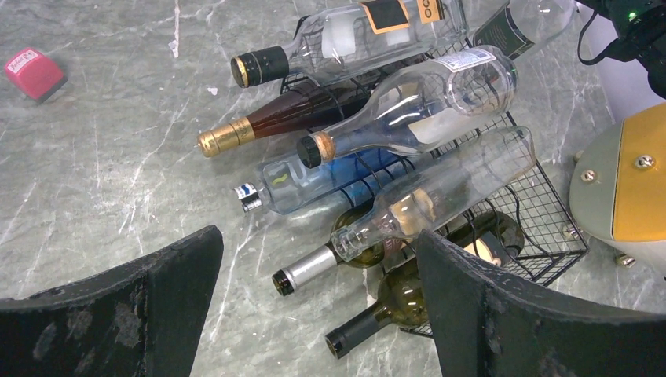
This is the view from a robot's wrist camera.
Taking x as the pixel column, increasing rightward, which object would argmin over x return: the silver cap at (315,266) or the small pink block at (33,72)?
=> the small pink block
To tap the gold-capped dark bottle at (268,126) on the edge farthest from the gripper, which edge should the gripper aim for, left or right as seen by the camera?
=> left
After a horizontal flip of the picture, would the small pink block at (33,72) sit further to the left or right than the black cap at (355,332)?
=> right
